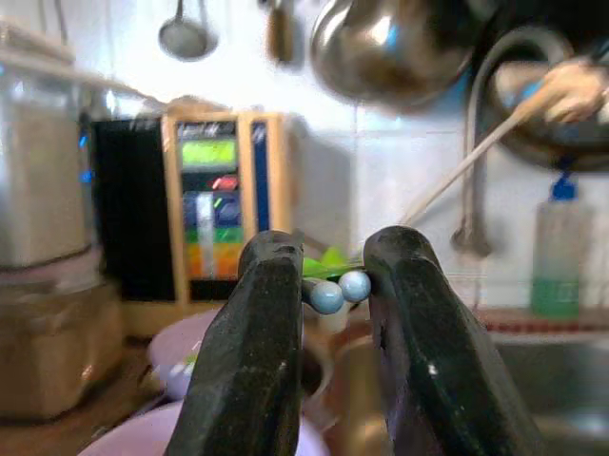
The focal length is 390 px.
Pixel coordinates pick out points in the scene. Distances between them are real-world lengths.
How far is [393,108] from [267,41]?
0.21 metres

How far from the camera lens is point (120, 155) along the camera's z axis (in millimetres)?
451

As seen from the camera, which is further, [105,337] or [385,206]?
[385,206]

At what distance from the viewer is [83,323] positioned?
1.187 feet

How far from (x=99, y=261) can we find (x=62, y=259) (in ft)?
0.13

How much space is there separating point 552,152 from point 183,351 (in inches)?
21.13

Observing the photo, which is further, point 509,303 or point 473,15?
point 509,303

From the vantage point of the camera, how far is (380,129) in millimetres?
585

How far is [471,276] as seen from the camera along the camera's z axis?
603 mm

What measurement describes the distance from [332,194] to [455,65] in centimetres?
24.4

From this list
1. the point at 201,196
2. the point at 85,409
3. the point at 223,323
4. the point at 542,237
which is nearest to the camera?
the point at 223,323

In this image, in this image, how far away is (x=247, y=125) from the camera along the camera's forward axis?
43.2 cm

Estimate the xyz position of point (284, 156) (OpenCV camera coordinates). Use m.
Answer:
(-0.026, -0.084, 0.453)

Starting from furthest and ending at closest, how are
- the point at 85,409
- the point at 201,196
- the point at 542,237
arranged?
the point at 542,237 > the point at 201,196 > the point at 85,409

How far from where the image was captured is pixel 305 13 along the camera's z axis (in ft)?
1.88

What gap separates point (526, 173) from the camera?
0.58 meters

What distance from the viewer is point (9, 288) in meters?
0.33

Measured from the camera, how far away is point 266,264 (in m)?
0.08

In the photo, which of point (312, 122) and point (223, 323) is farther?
point (312, 122)

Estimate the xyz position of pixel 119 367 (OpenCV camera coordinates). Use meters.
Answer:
(-0.207, 0.154, 0.422)

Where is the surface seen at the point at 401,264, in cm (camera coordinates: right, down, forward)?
(1.9, 0.8, 7.8)

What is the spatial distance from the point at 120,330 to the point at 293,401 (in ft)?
1.37

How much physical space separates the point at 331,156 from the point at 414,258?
1.733ft
